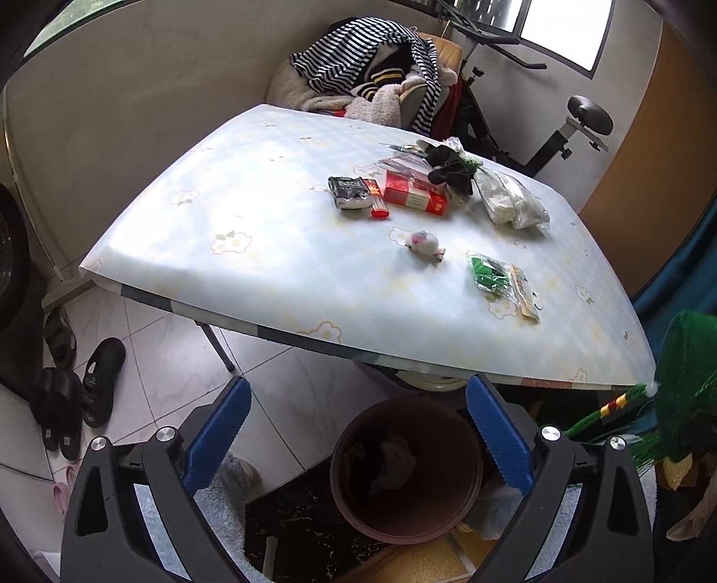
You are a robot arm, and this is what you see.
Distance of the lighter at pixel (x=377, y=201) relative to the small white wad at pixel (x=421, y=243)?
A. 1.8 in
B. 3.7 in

B

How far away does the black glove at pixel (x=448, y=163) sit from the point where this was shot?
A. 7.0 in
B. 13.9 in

B

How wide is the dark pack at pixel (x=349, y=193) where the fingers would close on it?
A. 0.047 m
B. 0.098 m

A

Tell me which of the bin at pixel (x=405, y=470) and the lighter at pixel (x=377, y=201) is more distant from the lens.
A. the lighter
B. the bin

B

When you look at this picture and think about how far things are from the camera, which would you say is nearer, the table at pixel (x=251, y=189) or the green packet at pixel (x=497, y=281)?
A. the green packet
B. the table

A

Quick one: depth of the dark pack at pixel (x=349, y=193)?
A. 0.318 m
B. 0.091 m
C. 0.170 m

A

